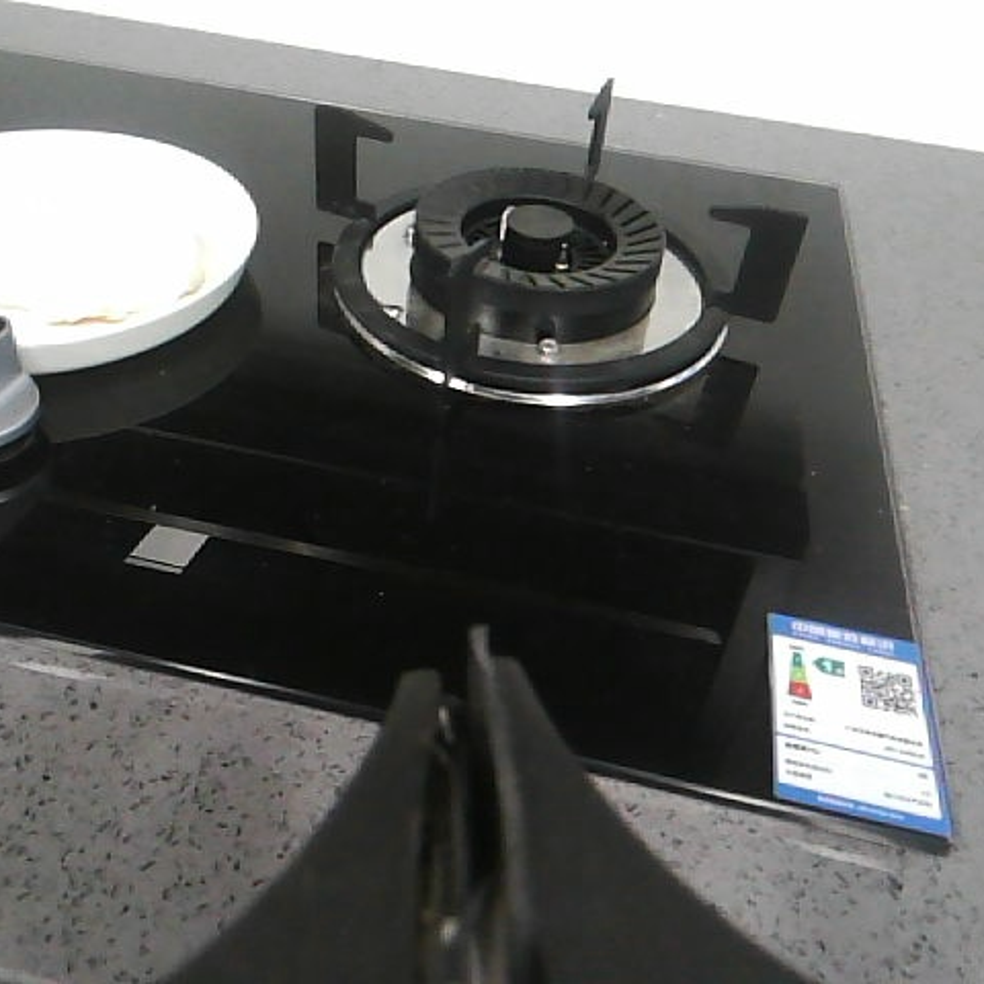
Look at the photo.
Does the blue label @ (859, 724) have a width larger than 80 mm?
nope
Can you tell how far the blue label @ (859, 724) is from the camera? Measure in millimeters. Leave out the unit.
289
